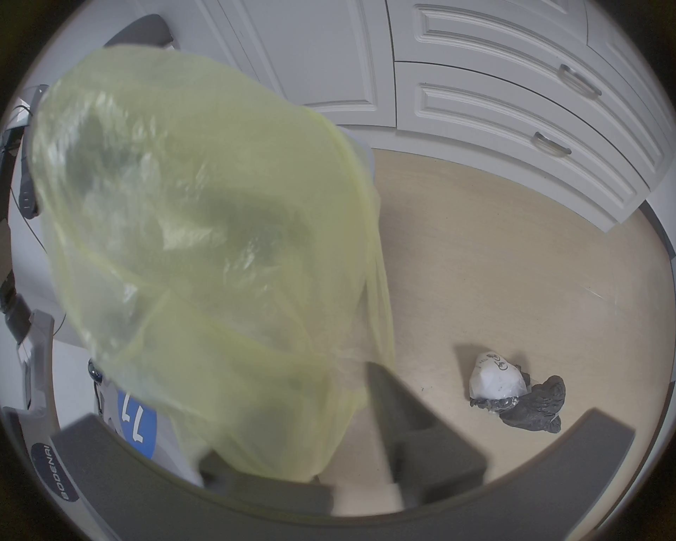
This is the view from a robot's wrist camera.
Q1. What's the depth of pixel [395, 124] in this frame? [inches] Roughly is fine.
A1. 16 inches

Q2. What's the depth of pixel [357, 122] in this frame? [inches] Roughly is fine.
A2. 17 inches

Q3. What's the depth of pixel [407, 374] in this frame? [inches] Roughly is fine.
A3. 11 inches

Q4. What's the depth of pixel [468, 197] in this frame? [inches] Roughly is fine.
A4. 15 inches

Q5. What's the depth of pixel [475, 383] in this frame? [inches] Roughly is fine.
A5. 8 inches

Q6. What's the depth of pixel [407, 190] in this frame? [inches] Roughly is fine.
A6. 17 inches

